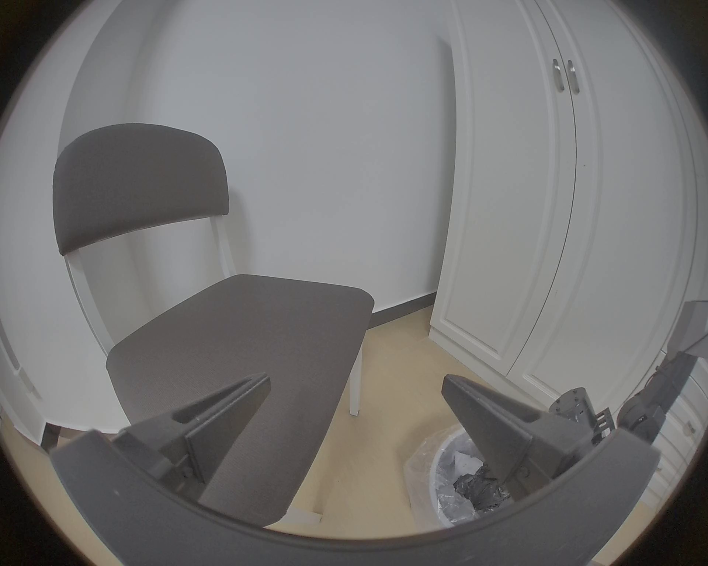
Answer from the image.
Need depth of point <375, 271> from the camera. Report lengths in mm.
Approximately 832 mm
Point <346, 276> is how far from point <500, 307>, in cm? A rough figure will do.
Approximately 58 cm
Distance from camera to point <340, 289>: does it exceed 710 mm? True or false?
False
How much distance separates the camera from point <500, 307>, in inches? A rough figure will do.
Approximately 21 in
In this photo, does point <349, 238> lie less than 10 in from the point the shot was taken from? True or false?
False
